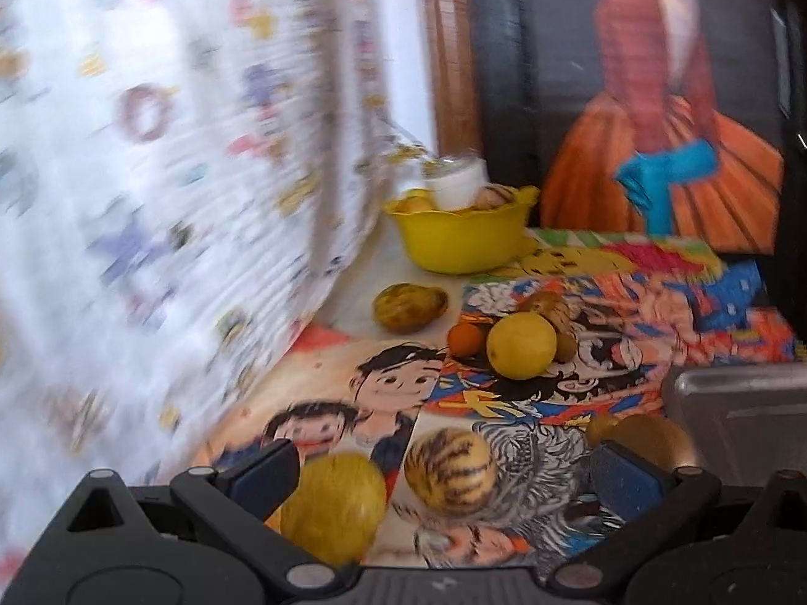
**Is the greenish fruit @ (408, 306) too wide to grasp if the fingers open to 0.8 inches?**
yes

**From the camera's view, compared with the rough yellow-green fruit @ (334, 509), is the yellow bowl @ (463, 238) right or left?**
right

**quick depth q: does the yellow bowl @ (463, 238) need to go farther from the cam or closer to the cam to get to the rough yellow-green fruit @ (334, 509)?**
closer

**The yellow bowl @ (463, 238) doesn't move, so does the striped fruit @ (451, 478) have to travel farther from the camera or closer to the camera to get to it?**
farther

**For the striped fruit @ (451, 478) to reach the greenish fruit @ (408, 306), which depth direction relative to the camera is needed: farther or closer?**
farther

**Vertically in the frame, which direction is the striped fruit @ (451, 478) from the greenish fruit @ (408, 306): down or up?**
down

